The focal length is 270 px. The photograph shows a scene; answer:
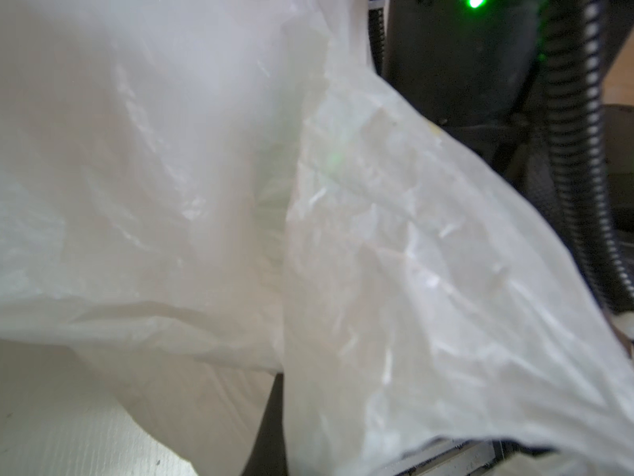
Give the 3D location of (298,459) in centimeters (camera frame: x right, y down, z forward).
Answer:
(-0.4, 4.7, 6.0)

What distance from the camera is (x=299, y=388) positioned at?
0.262 feet

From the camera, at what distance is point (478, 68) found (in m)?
0.098

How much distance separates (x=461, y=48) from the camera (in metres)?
0.096

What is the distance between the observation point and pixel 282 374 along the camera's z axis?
0.293 ft

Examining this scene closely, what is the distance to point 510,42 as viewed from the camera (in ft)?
0.302

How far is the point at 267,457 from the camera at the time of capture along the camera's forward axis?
60mm

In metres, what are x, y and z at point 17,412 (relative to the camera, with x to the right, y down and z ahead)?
(-0.160, 0.087, 0.127)

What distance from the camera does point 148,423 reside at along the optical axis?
6.28 inches

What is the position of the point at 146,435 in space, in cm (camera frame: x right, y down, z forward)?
(-10.8, 11.7, 15.9)

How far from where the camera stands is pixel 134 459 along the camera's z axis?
0.499 ft

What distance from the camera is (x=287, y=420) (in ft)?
0.231

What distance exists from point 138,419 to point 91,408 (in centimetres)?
2.7
